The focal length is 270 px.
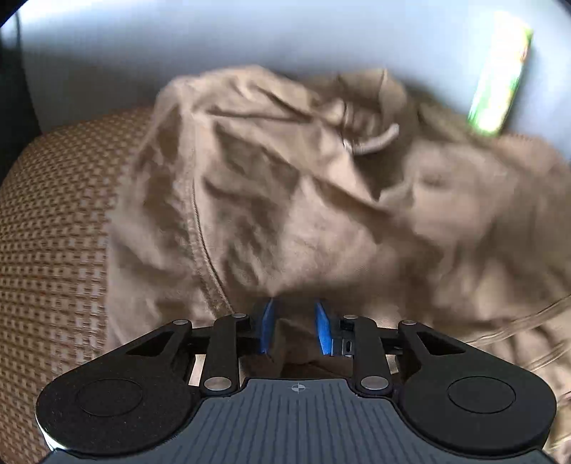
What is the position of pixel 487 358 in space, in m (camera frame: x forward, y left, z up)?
(0.059, -0.061, -0.036)

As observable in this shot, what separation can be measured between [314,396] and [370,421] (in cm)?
1.5

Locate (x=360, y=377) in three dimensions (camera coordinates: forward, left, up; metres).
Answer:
(0.062, -0.019, -0.036)

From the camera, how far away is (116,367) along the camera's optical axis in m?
0.06

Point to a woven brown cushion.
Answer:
[54, 228]

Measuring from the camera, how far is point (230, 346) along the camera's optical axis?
0.07 meters

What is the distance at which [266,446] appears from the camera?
0.04 meters

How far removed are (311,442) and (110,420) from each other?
46mm

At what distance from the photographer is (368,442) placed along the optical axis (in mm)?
42

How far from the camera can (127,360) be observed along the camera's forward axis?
0.204ft

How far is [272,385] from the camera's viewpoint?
0.199 ft

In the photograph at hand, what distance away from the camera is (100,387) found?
49 millimetres

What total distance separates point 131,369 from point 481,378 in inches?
3.90

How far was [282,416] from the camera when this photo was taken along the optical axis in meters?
0.05
